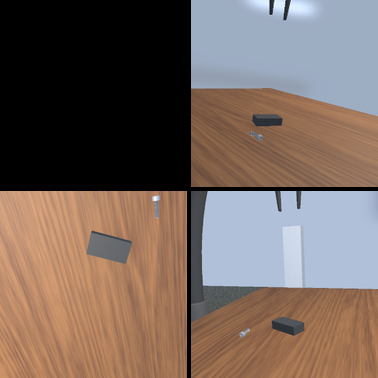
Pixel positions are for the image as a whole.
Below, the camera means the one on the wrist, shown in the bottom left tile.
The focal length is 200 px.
Prompt: please estimate depth for the block at x=108, y=247
Give it in centimetres. A rough figure will do. Format: JSON
Response: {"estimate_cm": 36}

Prompt: How much distance separates the camera from point x=39, y=320? Give it in centimetres. A rough figure will do. Format: JSON
Response: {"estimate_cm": 46}

Prompt: is the bolt at x=156, y=205 closer than 50 cm to the camera
Format: JSON
Response: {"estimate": true}

Prompt: What's the distance from my viewpoint to point x=91, y=282? Give it in centimetres. A rough figure will do. Format: JSON
Response: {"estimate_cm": 41}

Prompt: does point x=147, y=216 sit closer to the lens than point x=160, y=376 does
Format: JSON
Response: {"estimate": true}

Prompt: Depth to point x=60, y=320, please. Give it in centimetres. A rough figure will do. Format: JSON
Response: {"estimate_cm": 46}

Prompt: Give the depth of point x=75, y=215 relative to the camera. Give it in centimetres. A rough figure will do. Format: JSON
Response: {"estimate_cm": 36}

